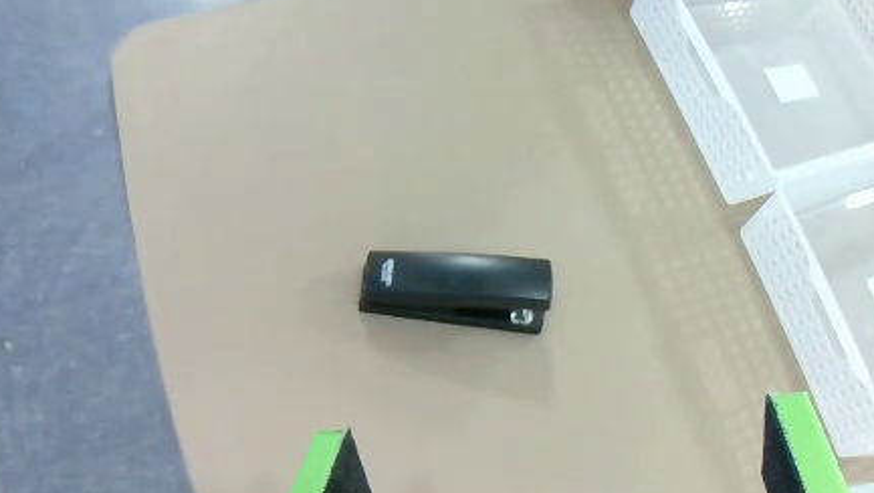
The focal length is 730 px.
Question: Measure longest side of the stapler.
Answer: Roughly 0.113m at its longest.

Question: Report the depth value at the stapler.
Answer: About 0.427m from the camera.

